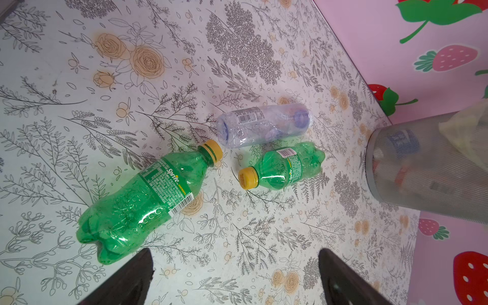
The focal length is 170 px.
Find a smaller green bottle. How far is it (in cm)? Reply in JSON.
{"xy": [285, 165], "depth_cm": 25.9}
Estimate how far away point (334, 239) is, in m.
0.408
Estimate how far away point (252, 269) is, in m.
0.296
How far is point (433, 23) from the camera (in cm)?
36.2
